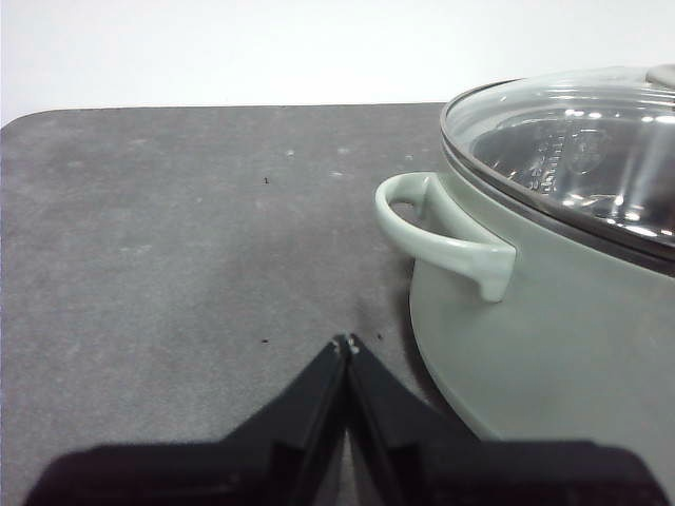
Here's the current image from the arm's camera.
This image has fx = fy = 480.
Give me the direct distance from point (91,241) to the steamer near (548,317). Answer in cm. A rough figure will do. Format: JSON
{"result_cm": 36}
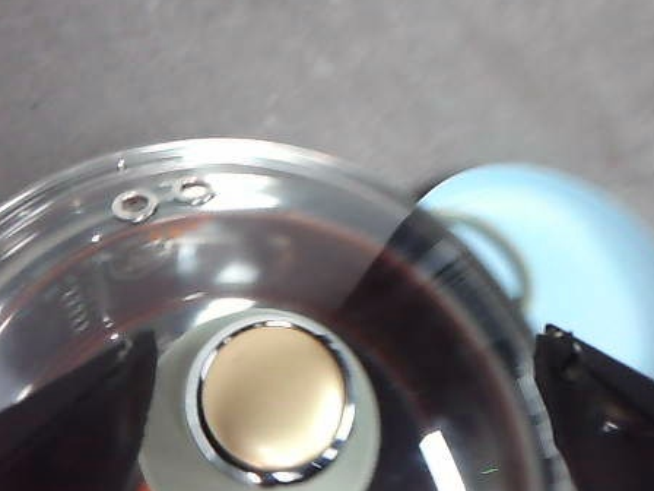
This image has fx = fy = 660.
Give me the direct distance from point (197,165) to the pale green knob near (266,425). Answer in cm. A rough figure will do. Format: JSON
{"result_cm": 13}
